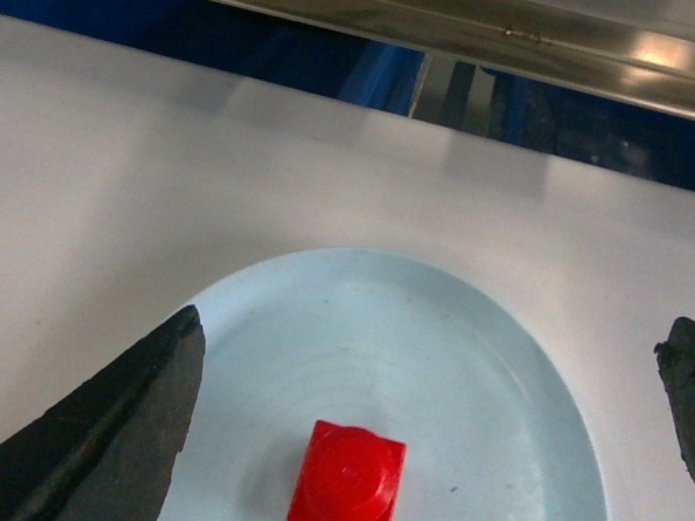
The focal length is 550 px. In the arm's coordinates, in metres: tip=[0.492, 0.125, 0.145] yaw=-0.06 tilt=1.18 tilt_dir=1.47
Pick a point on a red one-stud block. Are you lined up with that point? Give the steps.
Red one-stud block: pixel (348, 476)
Going straight down, the gripper lands at: (392, 432)
Offset right in the picture ≈ -0.012 m
Offset up in the picture ≈ -0.012 m
Picture right, in the arm's axes = (cos(yaw), sin(yaw)) = (cos(-0.06), sin(-0.06)) = (0.998, -0.060)
Picture up, in the arm's axes = (-sin(yaw), cos(yaw)) = (0.060, 0.998)
Move = offset right × picture right + offset up × picture up = -0.012 × (0.998, -0.060) + (-0.012) × (0.060, 0.998) = (-0.013, -0.011) m
New position = tip + move = (0.492, 0.125) + (-0.013, -0.011) = (0.479, 0.114) m
Length of the move = √((-0.013)² + (-0.011)²) = 0.017 m
Lined up (within 0.02 m)? 0.017 < 0.02, so yes
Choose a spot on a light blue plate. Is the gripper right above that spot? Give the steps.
Light blue plate: pixel (483, 369)
Going straight down, the gripper lands at: (392, 432)
Offset right in the picture ≈ 0.043 m
Offset up in the picture ≈ 0.041 m
Picture right, in the arm's axes = (cos(yaw), sin(yaw)) = (cos(-0.06), sin(-0.06)) = (0.998, -0.060)
Picture up, in the arm's axes = (-sin(yaw), cos(yaw)) = (0.060, 0.998)
Move = offset right × picture right + offset up × picture up = 0.043 × (0.998, -0.060) + 0.041 × (0.060, 0.998) = (0.045, 0.038) m
New position = tip + move = (0.492, 0.125) + (0.045, 0.038) = (0.537, 0.163) m
Length of the move = √(0.045² + 0.038²) = 0.059 m
Lined up (within 0.02 m)? 0.059 ≥ 0.02, so no
